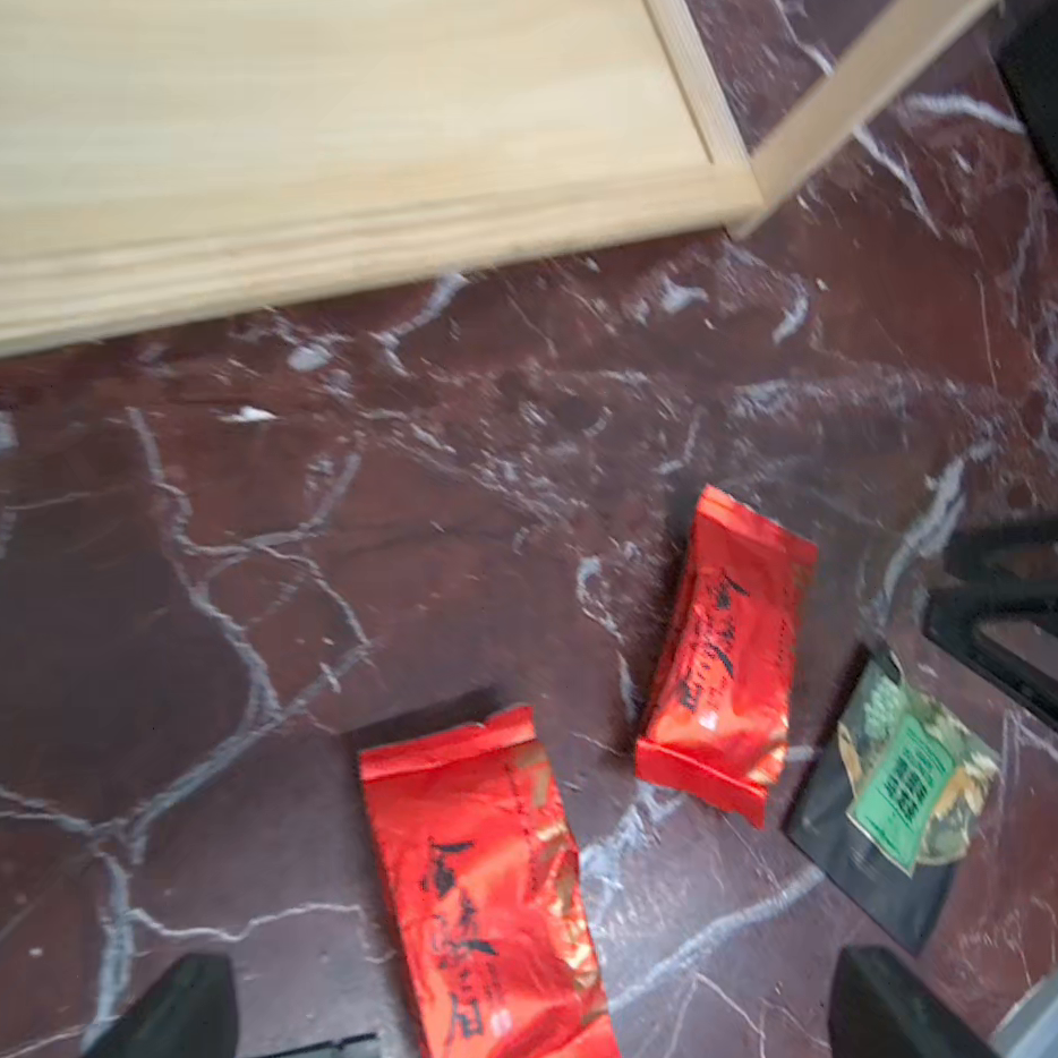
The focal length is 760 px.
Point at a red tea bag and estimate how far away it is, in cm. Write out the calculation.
Pixel: (477, 847)
Endpoints: (404, 954), (583, 913)
Span in the image = sqrt((583 - 404)^2 + (954 - 913)^2) = 184 px
Real span ≈ 5.5 cm
Depth = focal length * real span / span in the image = 760 * 5.5 / 184 = 22.7 cm
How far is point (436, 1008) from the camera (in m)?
0.202
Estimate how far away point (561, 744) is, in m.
0.255
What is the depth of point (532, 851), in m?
0.225
